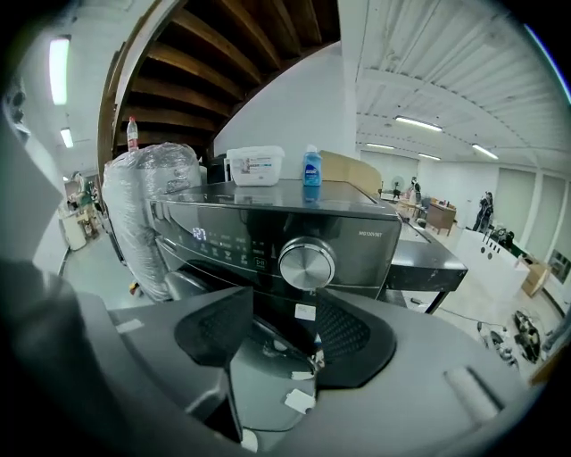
- Estimate the distance between the camera and point (358, 267). Reply in plain English.
- Somewhere near 0.142m.
- Estimate the distance between the camera and the white rectangular plastic tub at pixel (255, 166). Reply in plain English.
- Somewhere near 0.346m.
- Estimate the distance between the camera and the glossy dark grey washing machine at pixel (375, 245). Reply in plain English.
- Somewhere near 0.131m.
- Estimate the distance between the camera and the small blue bottle at pixel (311, 166). Reply in plain English.
- Somewhere near 0.349m.
- Estimate the distance between the camera and point (267, 210). Reply in plain English.
- Somewhere near 0.152m.
